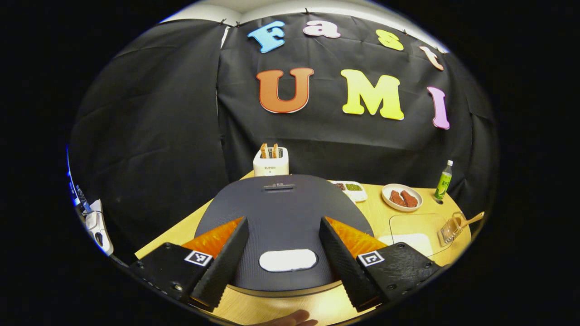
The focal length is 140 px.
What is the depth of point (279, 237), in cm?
13.5
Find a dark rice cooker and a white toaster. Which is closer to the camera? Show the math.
Dark rice cooker: at (281, 208), depth: about 18.4 cm
White toaster: at (270, 164), depth: about 45.5 cm
Compare the depths: 18.4 < 45.5
Answer: dark rice cooker
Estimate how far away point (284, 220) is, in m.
0.16
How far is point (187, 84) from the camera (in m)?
0.53
